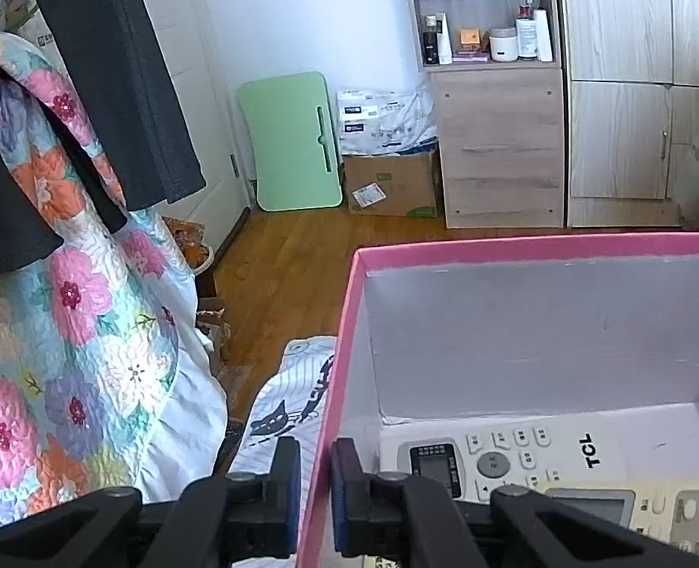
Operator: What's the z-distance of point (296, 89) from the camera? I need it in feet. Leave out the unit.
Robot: 7.2
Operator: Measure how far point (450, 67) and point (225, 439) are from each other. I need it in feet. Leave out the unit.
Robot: 4.5
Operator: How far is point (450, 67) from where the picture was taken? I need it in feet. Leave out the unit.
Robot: 5.8
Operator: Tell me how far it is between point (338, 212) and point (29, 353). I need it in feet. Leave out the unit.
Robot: 5.5
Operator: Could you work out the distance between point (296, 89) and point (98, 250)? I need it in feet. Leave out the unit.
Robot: 4.9
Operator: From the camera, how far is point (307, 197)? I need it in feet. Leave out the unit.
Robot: 7.9
